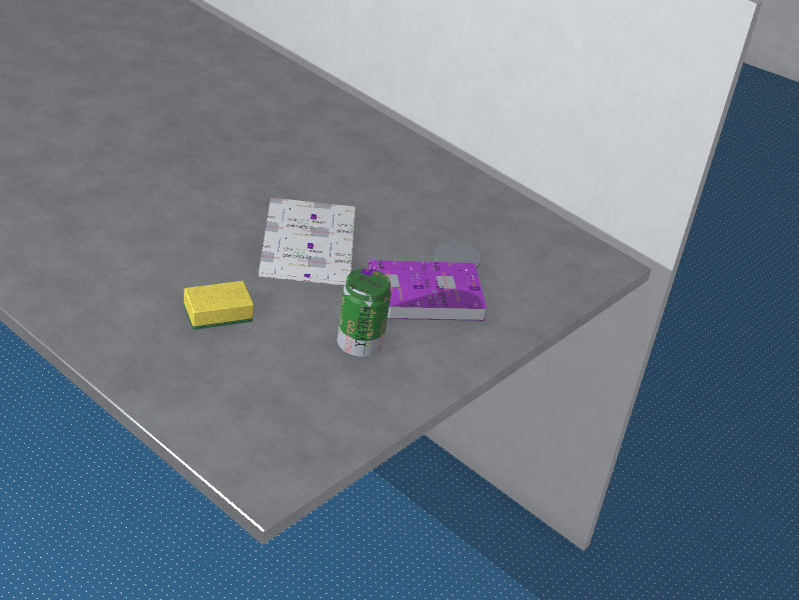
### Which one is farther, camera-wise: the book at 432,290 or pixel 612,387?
It's pixel 612,387.

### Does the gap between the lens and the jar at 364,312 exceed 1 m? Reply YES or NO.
YES

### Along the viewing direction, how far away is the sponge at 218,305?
About 2.06 m.

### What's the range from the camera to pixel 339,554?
Its depth is about 2.80 m.

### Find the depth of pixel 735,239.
About 3.97 m from the camera.

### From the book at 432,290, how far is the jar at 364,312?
~0.22 m

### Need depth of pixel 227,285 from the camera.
That's 2.10 m.

